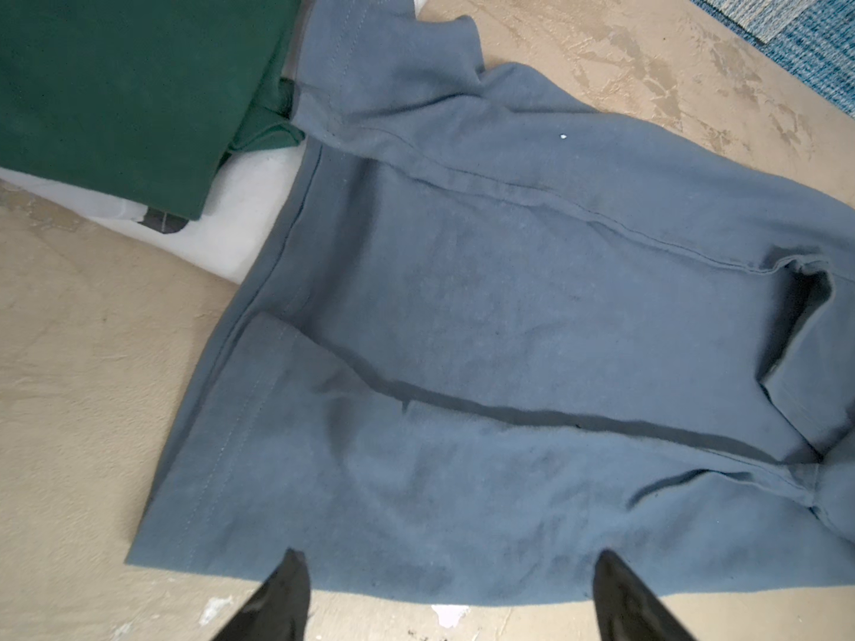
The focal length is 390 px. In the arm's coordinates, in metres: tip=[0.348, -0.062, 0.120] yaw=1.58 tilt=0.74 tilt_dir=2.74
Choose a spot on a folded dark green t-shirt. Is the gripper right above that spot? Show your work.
Folded dark green t-shirt: pixel (90, 92)
Spot straight below the gripper: (374, 502)
Error right in the picture ≈ -0.112 m
Error up in the picture ≈ 0.142 m
Picture right, in the arm's axes = (cos(yaw), sin(yaw)) = (cos(1.58), sin(1.58)) = (-0.009, 1.000)
Picture up, in the arm's axes = (-sin(yaw), cos(yaw)) = (-1.000, -0.009)
Move = error right × picture right + error up × picture up = -0.112 × (-0.009, 1.000) + 0.142 × (-1.000, -0.009) = (-0.141, -0.113) m
Goal = tip + move = (0.348, -0.062) + (-0.141, -0.113) = (0.207, -0.175) m
Distance to move = √((-0.141)² + (-0.113)²) = 0.181 m
Lined up (within 0.02 m)? 0.181 ≥ 0.02, so no
